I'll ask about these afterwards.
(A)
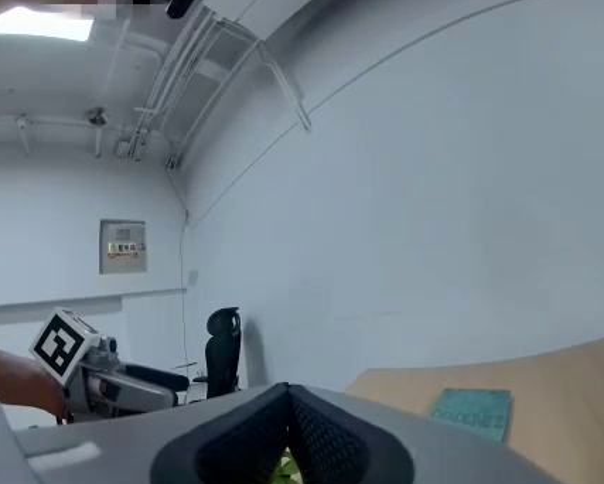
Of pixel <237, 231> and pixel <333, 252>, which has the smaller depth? Pixel <333, 252>.
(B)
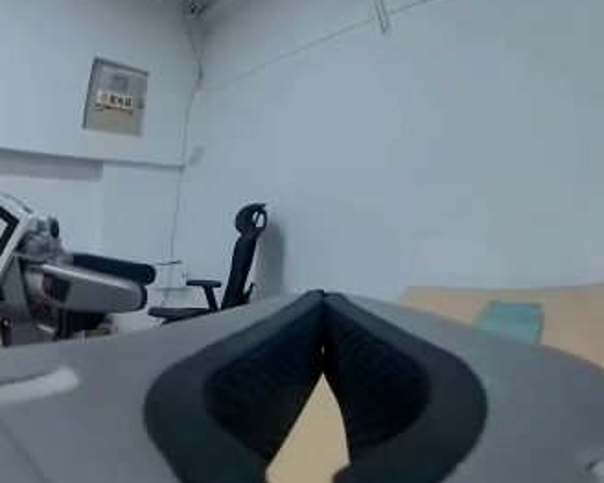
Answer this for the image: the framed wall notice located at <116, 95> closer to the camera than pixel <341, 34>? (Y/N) N.
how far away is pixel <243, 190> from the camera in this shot About 1.85 metres.
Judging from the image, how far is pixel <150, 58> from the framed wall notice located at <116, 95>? About 0.42 metres.
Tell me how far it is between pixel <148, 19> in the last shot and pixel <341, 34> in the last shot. About 1.69 metres.
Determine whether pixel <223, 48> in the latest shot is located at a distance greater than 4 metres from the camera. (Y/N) N.
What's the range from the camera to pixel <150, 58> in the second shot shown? About 1.77 metres.
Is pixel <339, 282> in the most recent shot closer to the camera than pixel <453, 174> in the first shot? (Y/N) N.
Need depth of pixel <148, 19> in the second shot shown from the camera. About 1.66 metres.
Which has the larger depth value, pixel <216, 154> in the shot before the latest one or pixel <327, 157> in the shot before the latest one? Pixel <216, 154> in the shot before the latest one.
